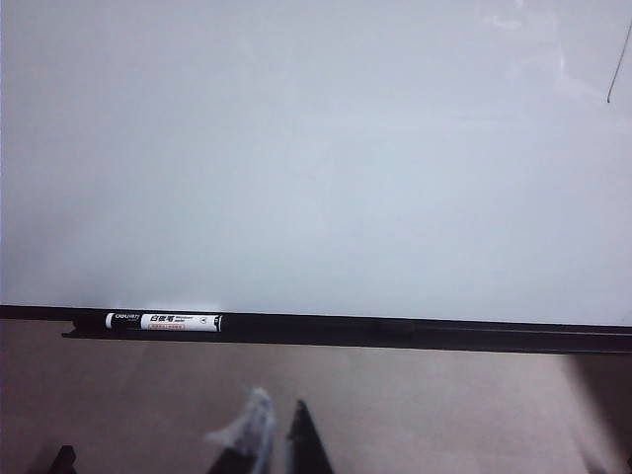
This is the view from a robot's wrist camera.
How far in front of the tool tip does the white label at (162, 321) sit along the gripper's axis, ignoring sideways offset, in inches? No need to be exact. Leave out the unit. 11
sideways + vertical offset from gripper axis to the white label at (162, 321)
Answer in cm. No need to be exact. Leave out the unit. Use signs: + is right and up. (-15, -21)
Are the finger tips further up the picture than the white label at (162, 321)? no
